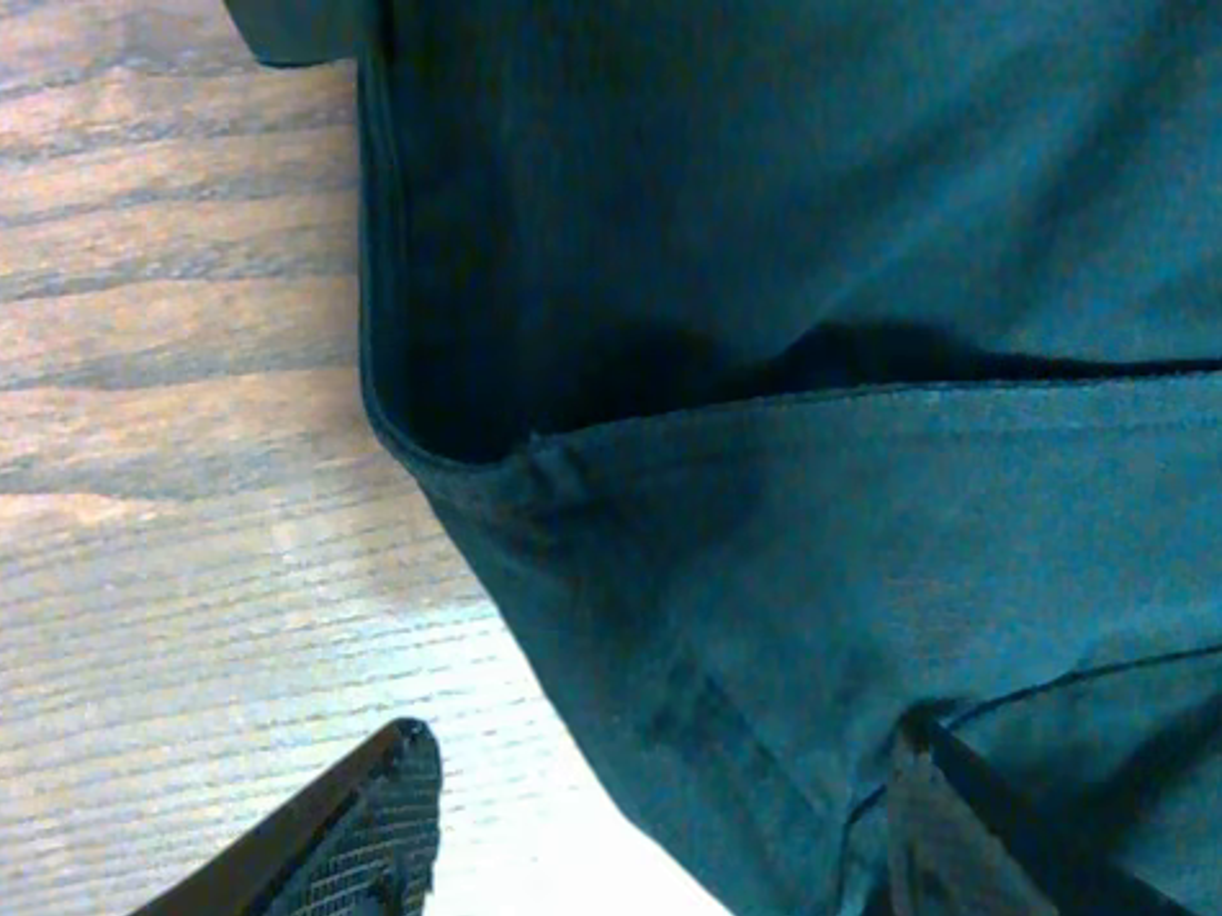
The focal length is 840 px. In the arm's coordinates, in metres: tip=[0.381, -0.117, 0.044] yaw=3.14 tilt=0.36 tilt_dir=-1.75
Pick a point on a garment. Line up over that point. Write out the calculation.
Garment: pixel (911, 312)
Spot straight below the gripper: (622, 626)
Gap right in the picture ≈ 0.049 m
Gap up in the picture ≈ 0.055 m
Picture right, in the arm's axes = (cos(yaw), sin(yaw)) = (cos(3.14), sin(3.14)) = (-1.000, 0.002)
Picture up, in the arm's axes = (-sin(yaw), cos(yaw)) = (-0.002, -1.000)
Move = gap right * picture right + gap up * picture up = 0.049 * (-1.000, 0.002) + 0.055 * (-0.002, -1.000) = (-0.049, -0.055) m
Goal = tip + move = (0.381, -0.117) + (-0.049, -0.055) = (0.332, -0.172) m
Distance to move = sqrt((-0.049)^2 + (-0.055)^2) = 0.074 m
Lined up before the move (within 0.02 m)? 0.074 >= 0.02, so no
